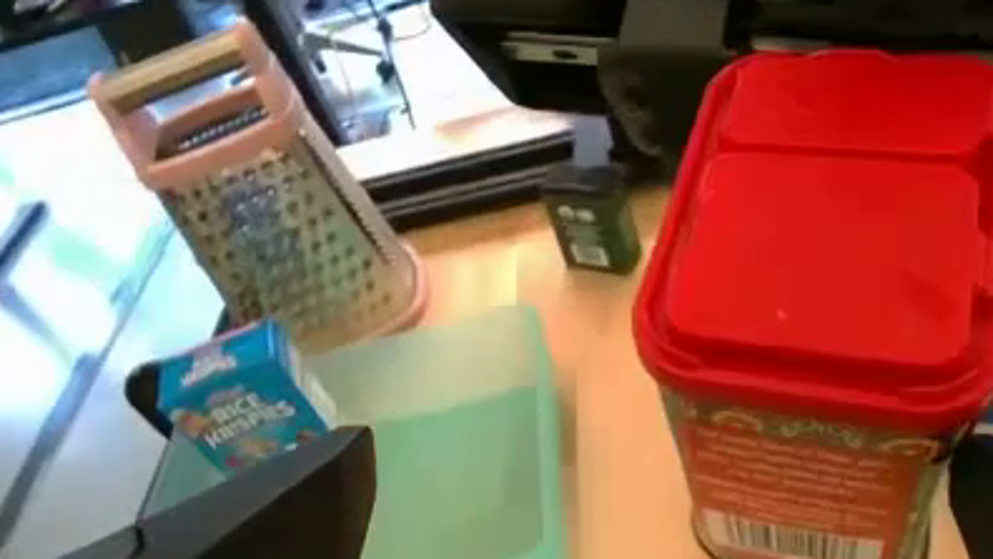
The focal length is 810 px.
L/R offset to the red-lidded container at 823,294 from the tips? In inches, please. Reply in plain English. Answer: 0.9 inches to the right, roughly.
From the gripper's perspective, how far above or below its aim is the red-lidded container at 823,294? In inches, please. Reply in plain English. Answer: 0.9 inches up in the tool frame.
